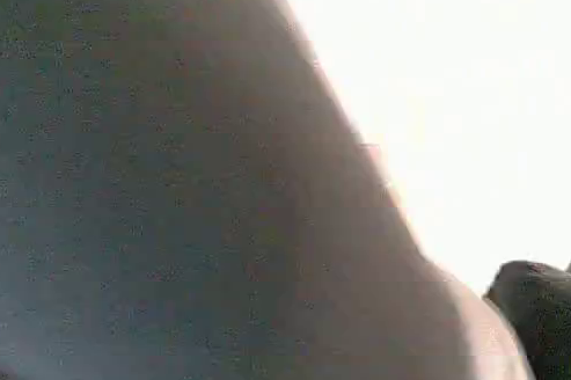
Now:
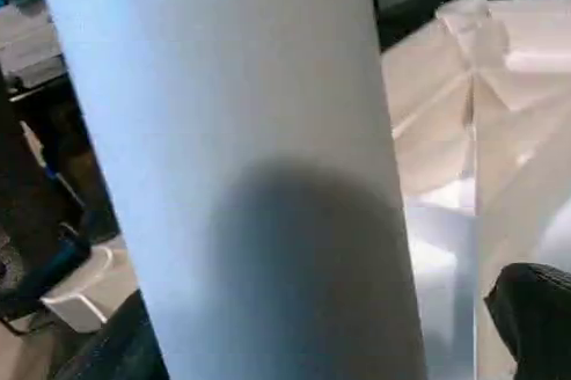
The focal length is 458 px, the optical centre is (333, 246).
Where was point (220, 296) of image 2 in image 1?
out of view
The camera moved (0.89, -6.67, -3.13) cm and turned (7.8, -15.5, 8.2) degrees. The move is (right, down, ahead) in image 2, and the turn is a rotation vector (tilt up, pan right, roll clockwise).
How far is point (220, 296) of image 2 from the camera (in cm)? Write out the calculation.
Same point in image 1: out of view, so can't triangulate
Estimated depth ≈ 5.4 cm
